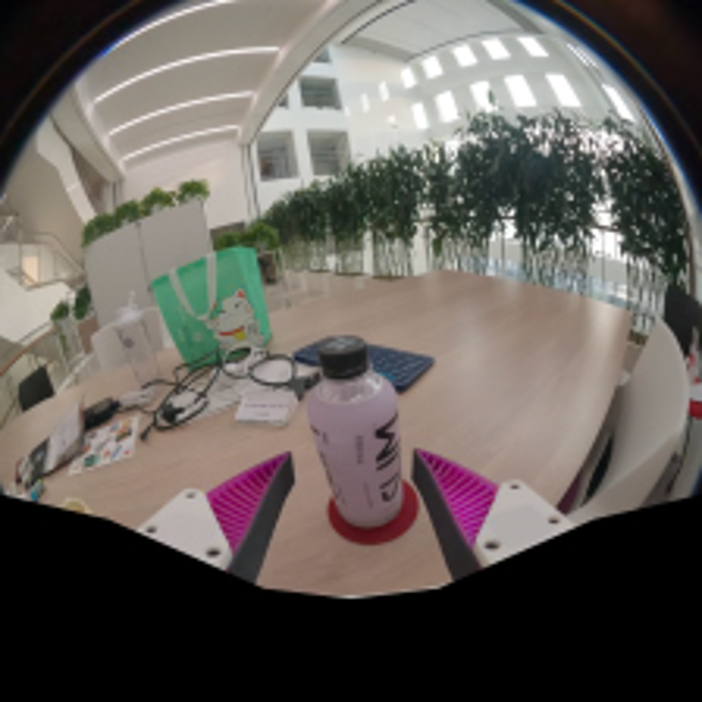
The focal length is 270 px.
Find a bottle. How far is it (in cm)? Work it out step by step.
Position in the image: (355, 440)
Edge pixels: (316, 434), (397, 427)
Span in pixels = √((397 - 316)² + (434 - 427)²) = 81 px
True span ≈ 5.4 cm
Distance from the camera = focal length × true span / span in pixels = 270 × 5.4 / 81 = 18.0 cm
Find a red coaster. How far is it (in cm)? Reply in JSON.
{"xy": [377, 534], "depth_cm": 20.4}
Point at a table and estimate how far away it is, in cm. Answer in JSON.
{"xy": [502, 346], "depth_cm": 50.7}
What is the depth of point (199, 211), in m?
2.29
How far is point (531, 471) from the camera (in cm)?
22.6
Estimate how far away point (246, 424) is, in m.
0.39
